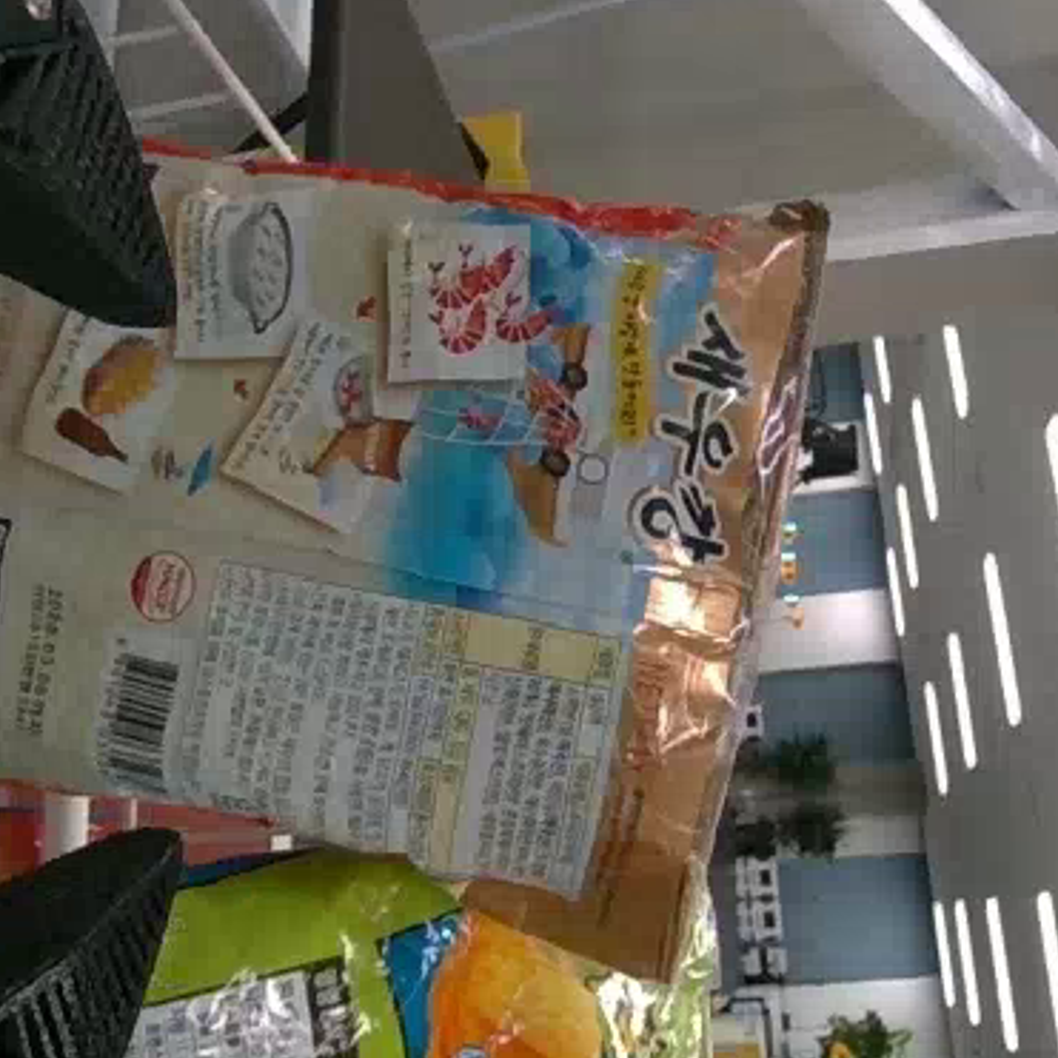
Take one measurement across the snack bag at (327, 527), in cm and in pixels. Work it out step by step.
Real size ≈ 14.3 cm
Edges: (265, 818), (403, 180)
Size in the image = √((403 - 265)² + (818 - 180)²) = 653 px
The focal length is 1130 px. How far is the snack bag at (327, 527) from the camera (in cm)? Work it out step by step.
Distance = focal length · real size / size in the image = 1130 · 14.3 / 653 = 24.7 cm
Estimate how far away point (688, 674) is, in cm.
22.8
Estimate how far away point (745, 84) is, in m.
1.821
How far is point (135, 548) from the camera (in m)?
0.241
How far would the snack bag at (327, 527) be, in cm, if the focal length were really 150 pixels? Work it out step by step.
Distance = focal length · real size / size in the image = 150 · 14.3 / 653 = 3.3 cm
